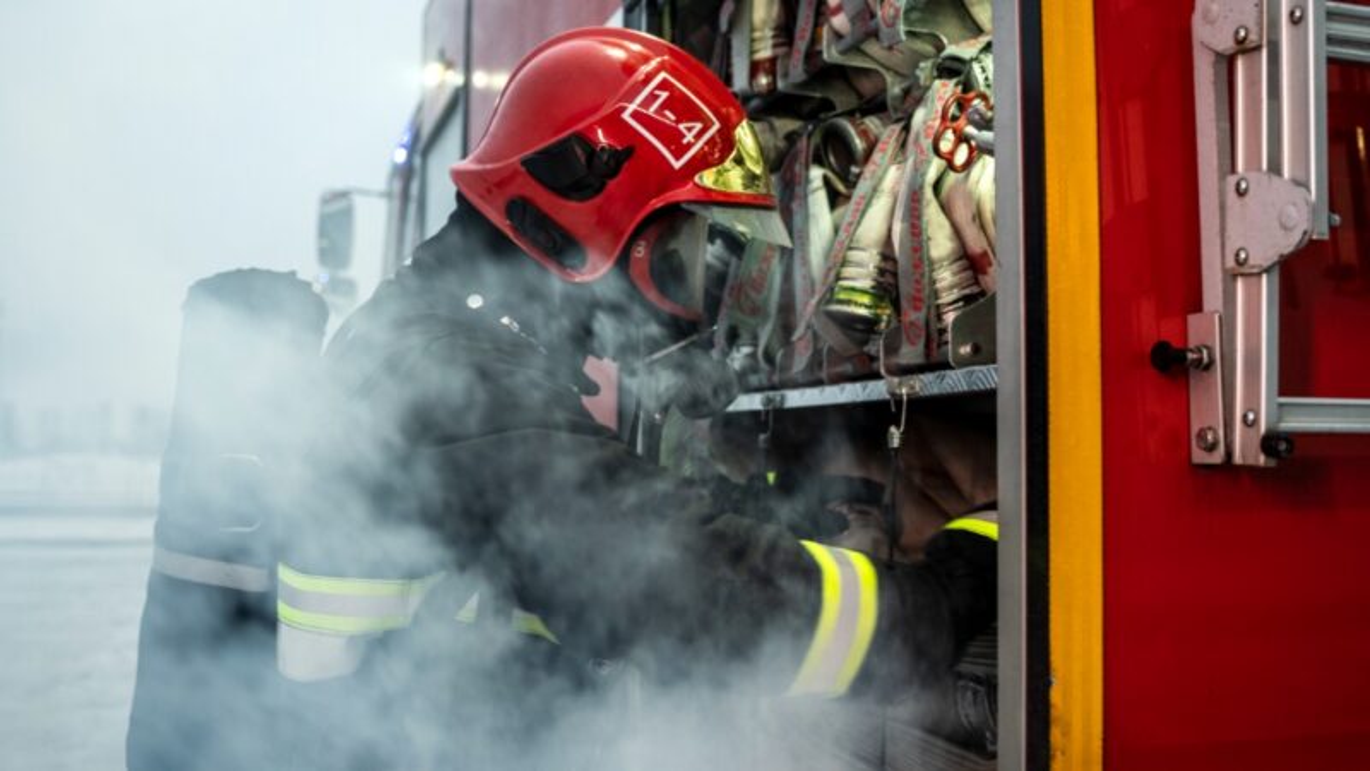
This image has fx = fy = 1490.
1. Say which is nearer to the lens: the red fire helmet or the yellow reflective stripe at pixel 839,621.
The yellow reflective stripe, by the look of it.
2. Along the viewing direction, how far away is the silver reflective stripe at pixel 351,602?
The camera is 1.37 m from the silver reflective stripe at pixel 351,602.
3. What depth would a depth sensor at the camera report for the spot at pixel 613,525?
It's 1.32 m away.
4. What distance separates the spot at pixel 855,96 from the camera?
That's 2.02 m.
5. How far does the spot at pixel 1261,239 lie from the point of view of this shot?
Close to 1.16 m.
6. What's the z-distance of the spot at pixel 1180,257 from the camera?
That's 1.20 m.
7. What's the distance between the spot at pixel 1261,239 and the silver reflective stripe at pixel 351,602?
Around 0.84 m.
